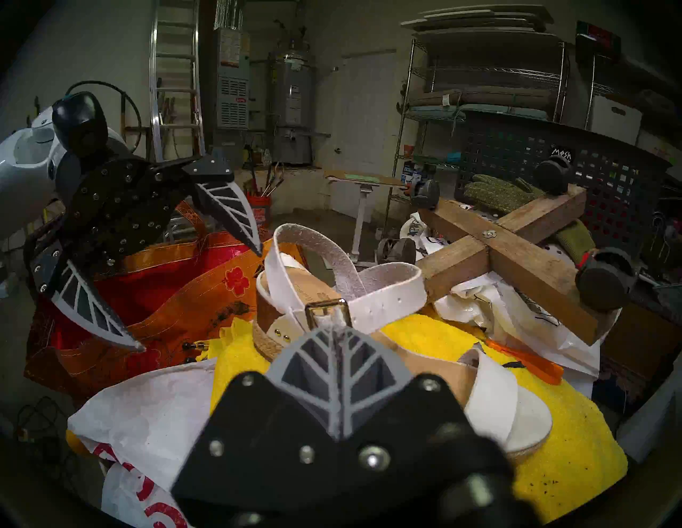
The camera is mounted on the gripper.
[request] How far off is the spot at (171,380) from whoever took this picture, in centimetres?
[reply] 18.5cm.
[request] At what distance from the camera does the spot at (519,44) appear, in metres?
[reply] 1.389m.
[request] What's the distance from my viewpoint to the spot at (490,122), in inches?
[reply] 22.0in.
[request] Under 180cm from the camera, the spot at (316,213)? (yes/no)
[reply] No.
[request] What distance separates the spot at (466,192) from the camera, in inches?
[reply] 17.5in.
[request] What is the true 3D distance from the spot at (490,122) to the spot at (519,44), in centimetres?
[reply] 166.2cm.
